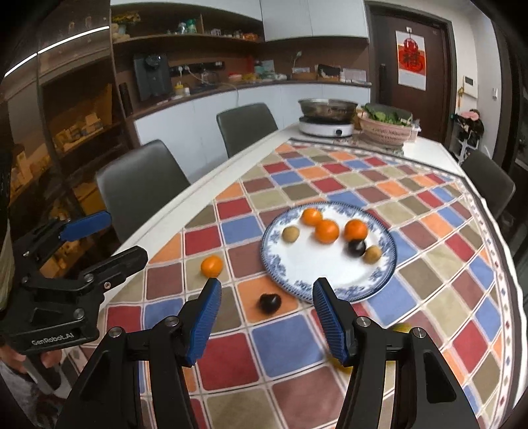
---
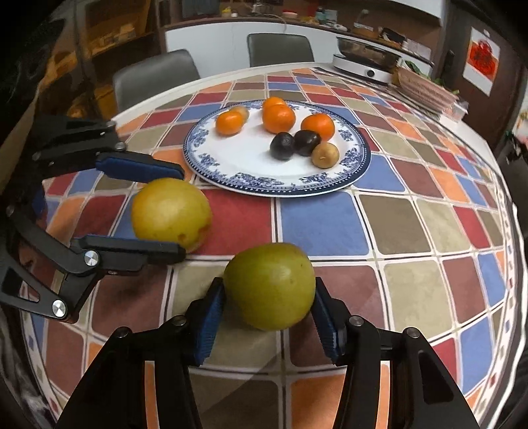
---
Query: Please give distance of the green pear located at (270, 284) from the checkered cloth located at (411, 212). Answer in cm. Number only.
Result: 17.6
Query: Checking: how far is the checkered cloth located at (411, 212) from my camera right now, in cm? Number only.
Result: 17.1
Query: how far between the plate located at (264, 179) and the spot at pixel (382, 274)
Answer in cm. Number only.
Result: 12.5
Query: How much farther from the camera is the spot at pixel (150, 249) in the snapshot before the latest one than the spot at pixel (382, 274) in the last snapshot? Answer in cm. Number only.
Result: 22.3
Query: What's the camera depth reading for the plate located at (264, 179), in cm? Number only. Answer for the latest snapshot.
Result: 17.4
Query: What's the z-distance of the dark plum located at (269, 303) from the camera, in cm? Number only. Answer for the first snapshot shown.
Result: 23.5
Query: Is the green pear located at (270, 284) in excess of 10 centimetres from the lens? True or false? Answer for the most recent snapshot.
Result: False.
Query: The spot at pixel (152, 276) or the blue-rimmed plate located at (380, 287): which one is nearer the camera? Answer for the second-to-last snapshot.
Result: blue-rimmed plate located at (380, 287)
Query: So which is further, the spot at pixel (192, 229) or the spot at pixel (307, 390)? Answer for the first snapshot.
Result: spot at pixel (192, 229)
